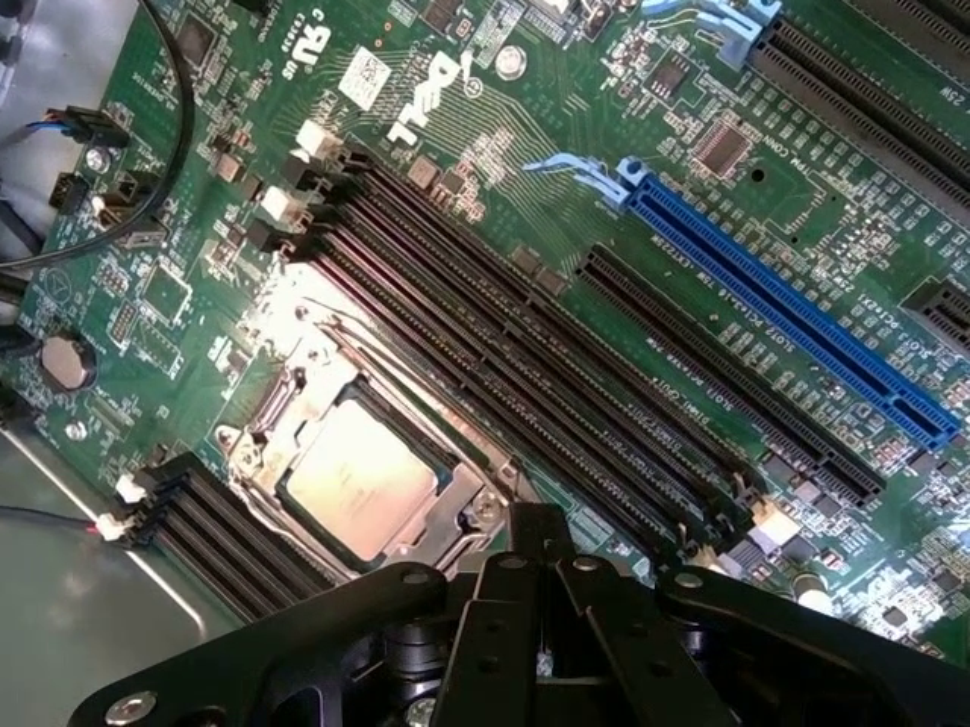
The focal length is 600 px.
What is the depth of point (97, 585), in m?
0.207
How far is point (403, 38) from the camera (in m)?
0.158
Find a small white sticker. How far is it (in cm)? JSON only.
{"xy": [366, 79], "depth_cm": 16.3}
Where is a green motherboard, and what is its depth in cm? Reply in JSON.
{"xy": [641, 87], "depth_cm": 14.3}
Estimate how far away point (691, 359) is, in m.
0.143
